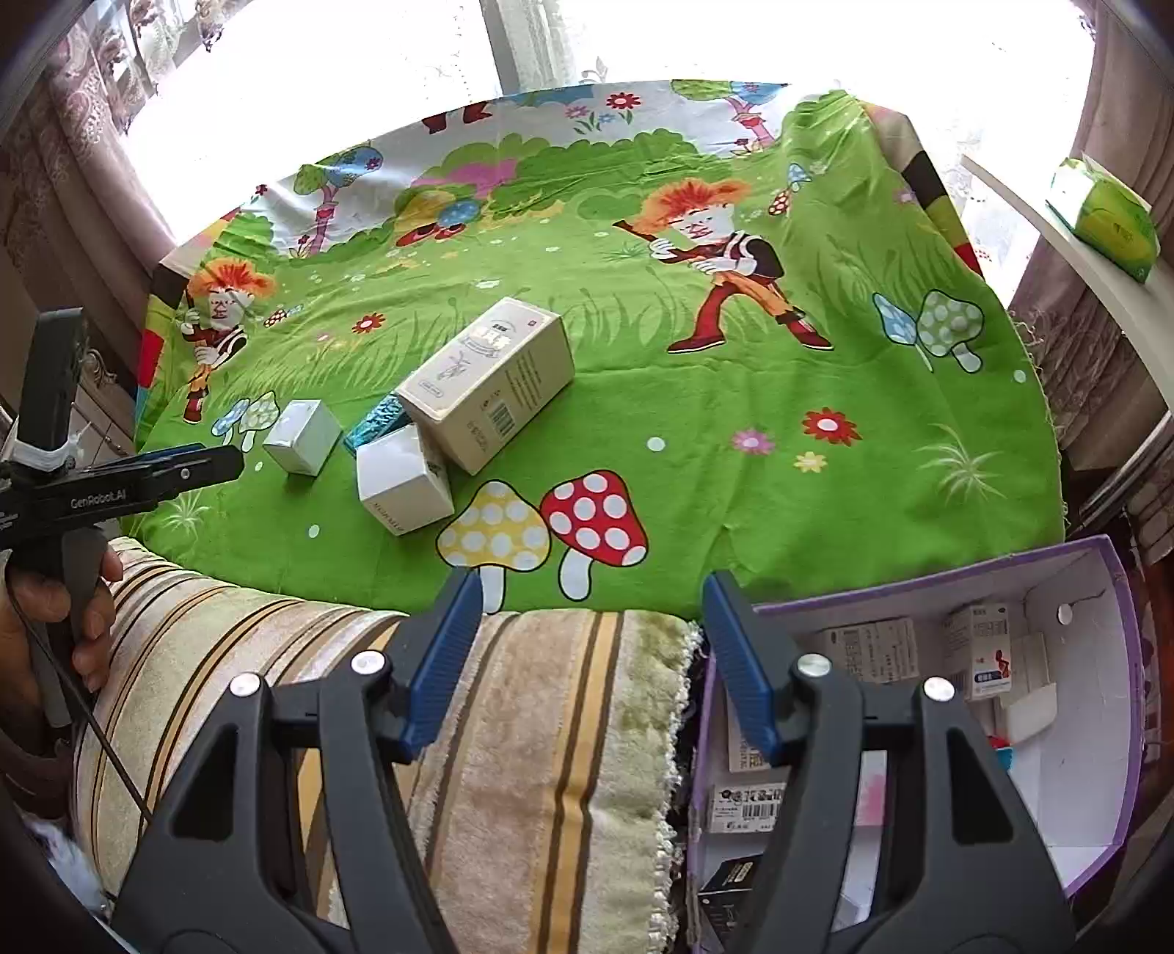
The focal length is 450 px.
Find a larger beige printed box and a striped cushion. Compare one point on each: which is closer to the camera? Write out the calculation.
Larger beige printed box: pixel (495, 376), depth: about 23.8 cm
Striped cushion: pixel (548, 773), depth: about 11.6 cm
Depths: 11.6 < 23.8
Closer to the camera: striped cushion
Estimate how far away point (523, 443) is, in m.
0.269
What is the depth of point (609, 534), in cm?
22.7
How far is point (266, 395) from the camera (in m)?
0.351
